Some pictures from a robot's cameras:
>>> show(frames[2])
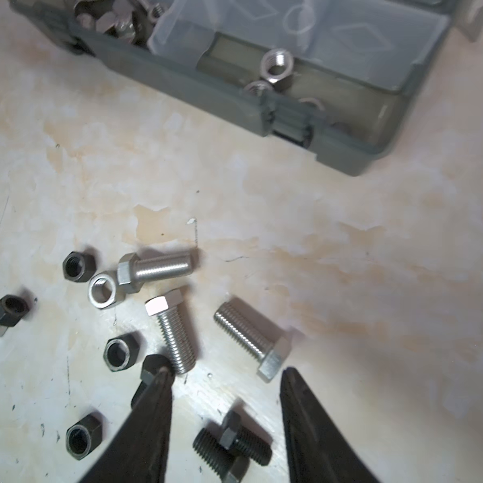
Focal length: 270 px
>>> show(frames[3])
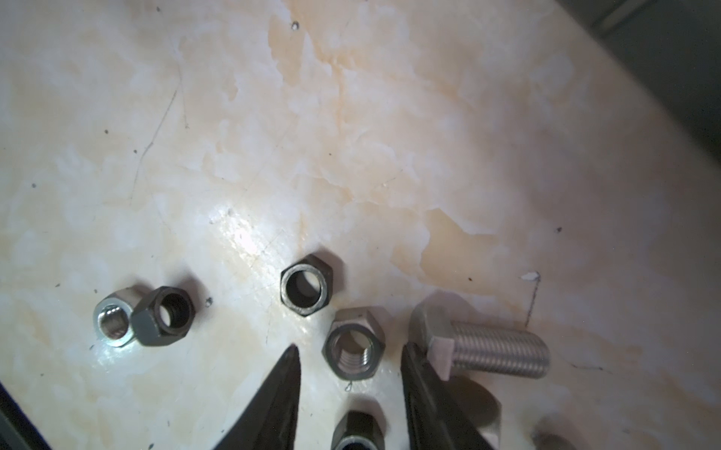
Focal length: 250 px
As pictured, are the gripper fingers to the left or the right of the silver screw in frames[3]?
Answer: Left
